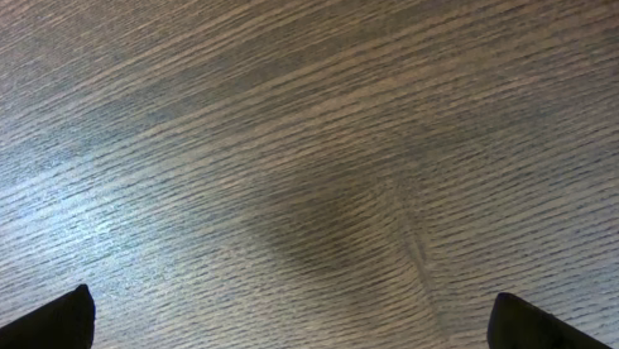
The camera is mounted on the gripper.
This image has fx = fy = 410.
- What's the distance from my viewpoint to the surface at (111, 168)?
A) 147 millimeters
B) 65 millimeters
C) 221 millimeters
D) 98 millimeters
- A)
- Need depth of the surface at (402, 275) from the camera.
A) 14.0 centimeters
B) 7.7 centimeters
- A)
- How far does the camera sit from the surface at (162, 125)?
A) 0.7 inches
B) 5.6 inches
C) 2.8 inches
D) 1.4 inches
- B)
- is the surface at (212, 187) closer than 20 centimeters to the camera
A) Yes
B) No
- A)
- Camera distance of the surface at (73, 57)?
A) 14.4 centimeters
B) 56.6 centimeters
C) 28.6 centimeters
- A)
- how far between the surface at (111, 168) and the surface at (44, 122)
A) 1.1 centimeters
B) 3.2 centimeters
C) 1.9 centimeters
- B)
